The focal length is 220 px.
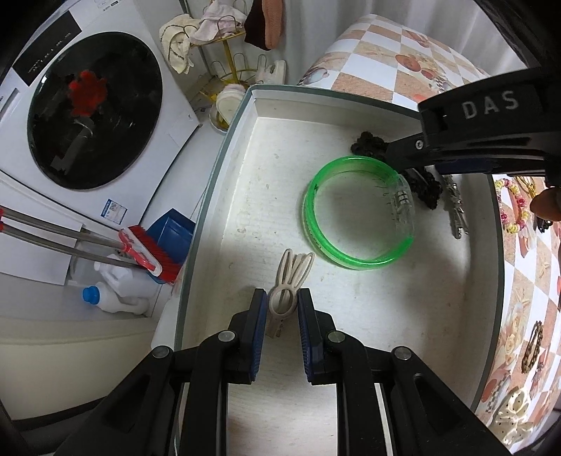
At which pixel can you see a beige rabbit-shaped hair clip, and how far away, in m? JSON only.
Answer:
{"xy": [289, 281], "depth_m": 0.130}

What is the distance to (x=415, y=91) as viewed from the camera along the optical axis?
17.4 centimetres

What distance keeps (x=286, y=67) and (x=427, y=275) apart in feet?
3.02

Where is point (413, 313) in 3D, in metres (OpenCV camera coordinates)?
(0.089, 0.050, 0.121)

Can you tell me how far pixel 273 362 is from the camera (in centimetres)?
12.0

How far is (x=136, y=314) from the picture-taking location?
0.63 m

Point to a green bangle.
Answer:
[358,210]

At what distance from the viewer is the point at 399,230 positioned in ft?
0.43

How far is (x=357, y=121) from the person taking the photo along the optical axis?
0.494 feet

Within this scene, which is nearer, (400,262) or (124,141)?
(400,262)

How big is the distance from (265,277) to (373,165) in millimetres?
105

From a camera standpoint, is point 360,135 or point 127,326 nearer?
point 360,135

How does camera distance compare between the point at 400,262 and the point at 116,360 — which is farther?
the point at 116,360

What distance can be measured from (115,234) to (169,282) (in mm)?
311

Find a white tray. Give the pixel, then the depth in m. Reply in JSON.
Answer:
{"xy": [224, 196], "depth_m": 0.138}

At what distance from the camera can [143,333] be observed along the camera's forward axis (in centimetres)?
56.0

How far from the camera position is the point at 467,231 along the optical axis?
12.8 centimetres

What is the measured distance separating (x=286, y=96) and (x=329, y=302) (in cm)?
15.1

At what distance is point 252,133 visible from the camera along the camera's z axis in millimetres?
161

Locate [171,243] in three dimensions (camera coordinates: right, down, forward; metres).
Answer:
(-0.419, 0.015, 0.739)
